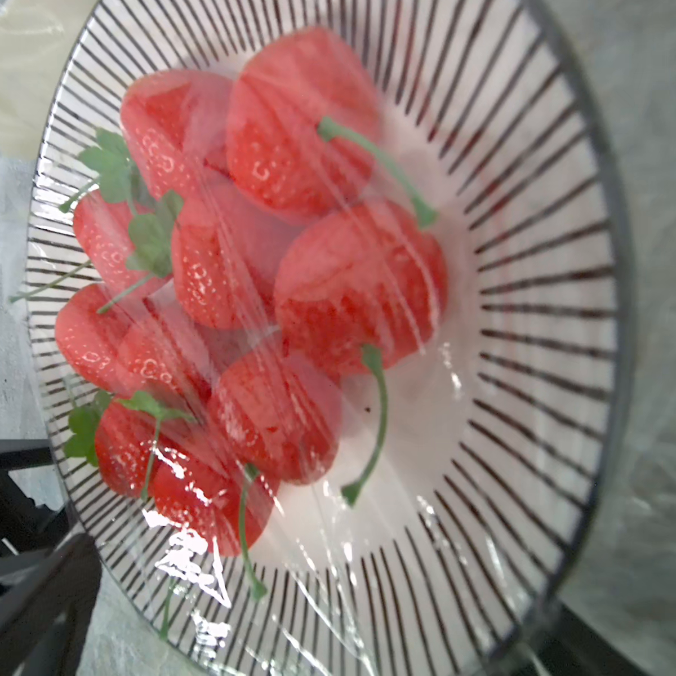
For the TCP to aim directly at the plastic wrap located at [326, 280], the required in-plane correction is 0.8 centimeters to the right and 6.0 centimeters up.
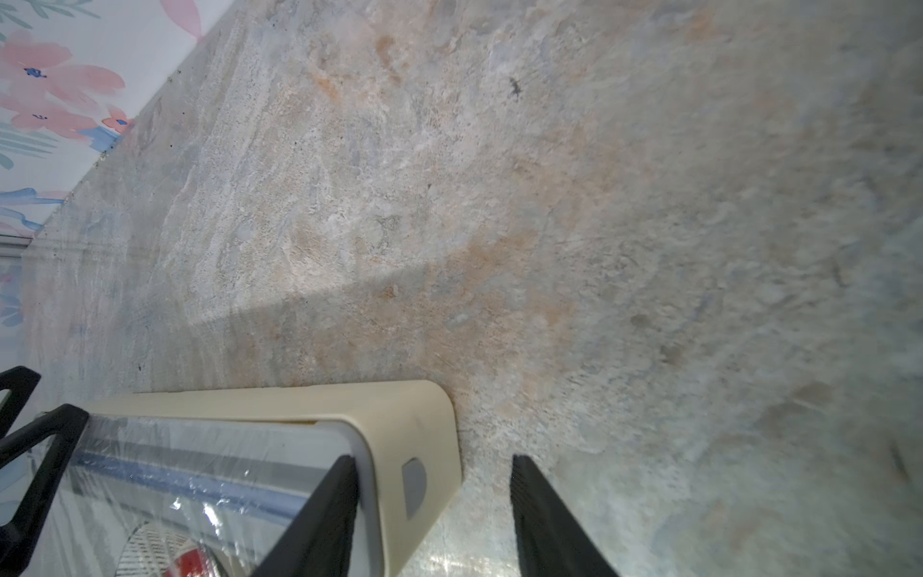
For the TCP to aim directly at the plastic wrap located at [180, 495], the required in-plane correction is 11.6 centimeters to the left and 5.3 centimeters down.
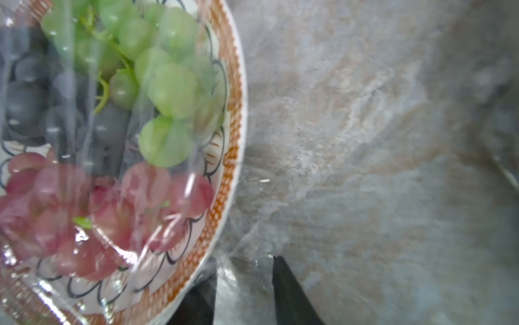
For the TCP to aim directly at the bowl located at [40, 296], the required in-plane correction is 11.9 centimeters to the left and 2.2 centimeters down.
